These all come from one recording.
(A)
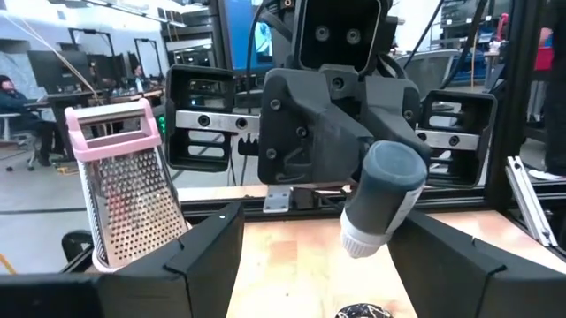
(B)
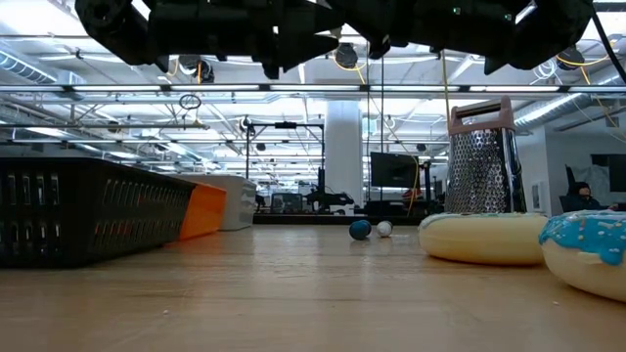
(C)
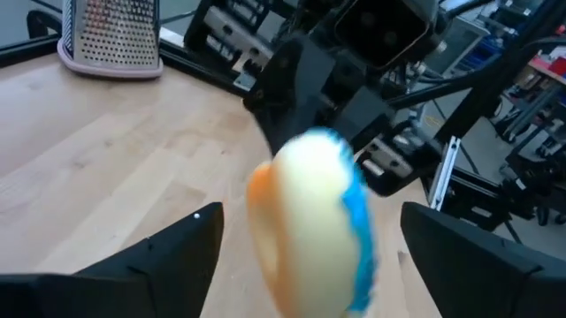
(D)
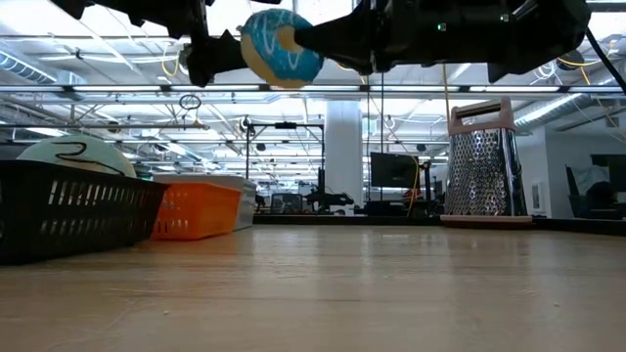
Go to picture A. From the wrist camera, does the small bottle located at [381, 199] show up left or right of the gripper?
Right, I think.
